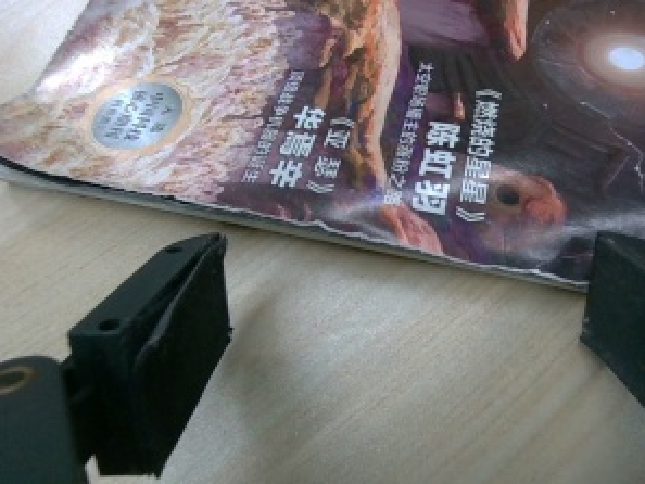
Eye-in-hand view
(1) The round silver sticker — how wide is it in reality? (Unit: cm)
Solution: 1.7 cm
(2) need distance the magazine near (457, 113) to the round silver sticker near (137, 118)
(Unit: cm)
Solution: 8.2 cm
